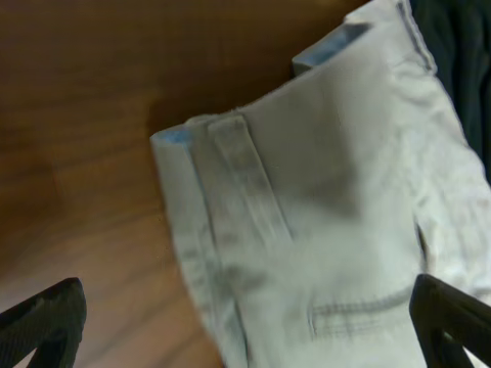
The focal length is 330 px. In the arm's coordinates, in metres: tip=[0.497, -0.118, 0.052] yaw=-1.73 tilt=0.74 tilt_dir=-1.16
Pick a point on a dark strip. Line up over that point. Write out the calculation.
Dark strip: at (483, 93)
Spot straight below the gripper: (160, 257)
Gap right in the image ≈ 0.261 m
Gap up in the image ≈ 0.100 m
Image right, in the arm's axes = (cos(yaw), sin(yaw)) = (cos(-1.73), sin(-1.73)) = (-0.159, -0.987)
Image up, in the arm's axes = (-sin(yaw), cos(yaw)) = (0.987, -0.159)
Move = gap right × image right + gap up × image up = 0.261 × (-0.159, -0.987) + 0.100 × (0.987, -0.159) = (0.057, -0.274) m
Goal = tip + move = (0.497, -0.118) + (0.057, -0.274) = (0.554, -0.392) m
Length of the move = √(0.057² + (-0.274)²) = 0.280 m
Lined up already (within 0.02 m)? 0.280 ≥ 0.02, so no
